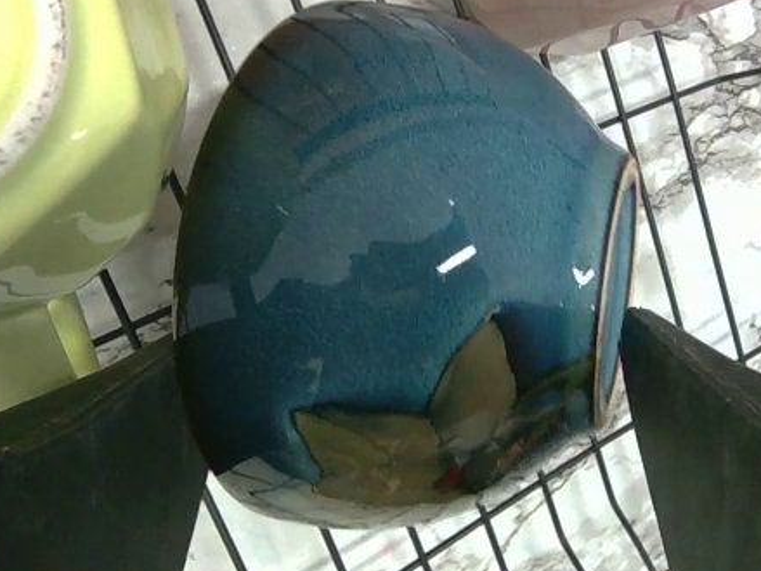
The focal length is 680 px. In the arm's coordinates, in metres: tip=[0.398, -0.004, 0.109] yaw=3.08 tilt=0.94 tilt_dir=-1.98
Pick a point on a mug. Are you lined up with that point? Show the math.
Mug: at (42, 65)
Where the gripper would land if it went straight down: (425, 328)
Gap right in the image ~ -0.067 m
Gap up in the image ~ 0.041 m
Image right, in the arm's axes = (cos(yaw), sin(yaw)) = (cos(3.08), sin(3.08)) = (-0.998, 0.062)
Image up, in the arm's axes = (-sin(yaw), cos(yaw)) = (-0.062, -0.998)
Move = gap right * image right + gap up * image up = -0.067 * (-0.998, 0.062) + 0.041 * (-0.062, -0.998) = (0.064, -0.045) m
Target = tip + move = (0.398, -0.004) + (0.064, -0.045) = (0.462, -0.049) m
Distance to move = sqrt(0.064**2 + (-0.045)**2) = 0.078 m
Lined up (within 0.02 m)? 0.078 >= 0.02, so no
